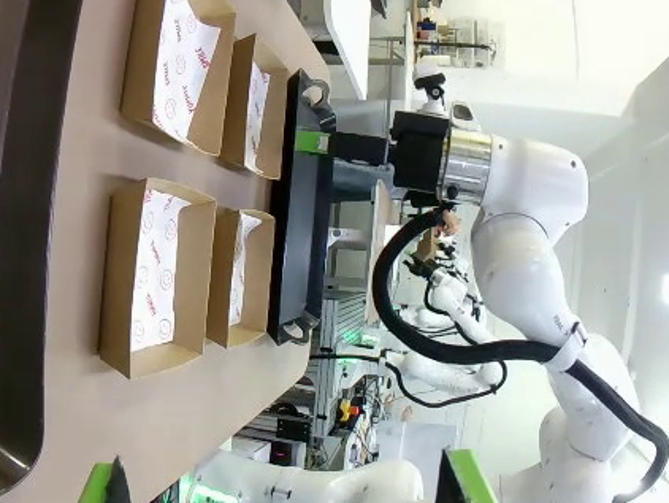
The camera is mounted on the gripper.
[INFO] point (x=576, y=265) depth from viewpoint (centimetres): 458
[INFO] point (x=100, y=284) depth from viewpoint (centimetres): 38
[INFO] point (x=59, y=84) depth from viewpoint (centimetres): 28
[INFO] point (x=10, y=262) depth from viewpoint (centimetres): 27
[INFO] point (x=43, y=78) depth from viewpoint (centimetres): 27
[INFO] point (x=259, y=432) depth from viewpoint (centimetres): 270
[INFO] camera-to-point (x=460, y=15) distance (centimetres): 432
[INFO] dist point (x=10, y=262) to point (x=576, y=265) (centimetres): 485
